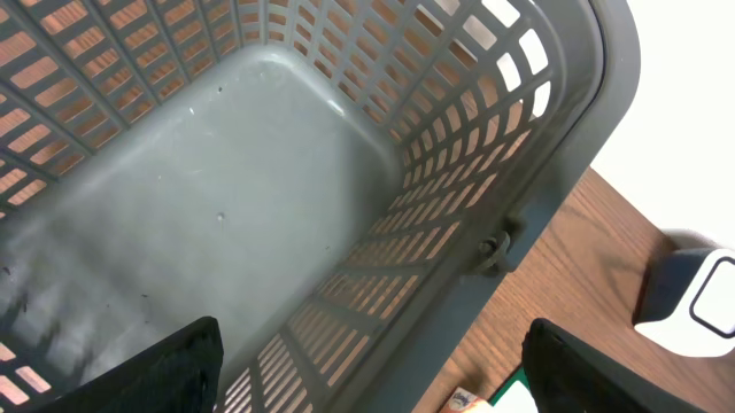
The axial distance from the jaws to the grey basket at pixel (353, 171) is thirty-one centimetres.
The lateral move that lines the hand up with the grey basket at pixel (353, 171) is two centimetres to the left.
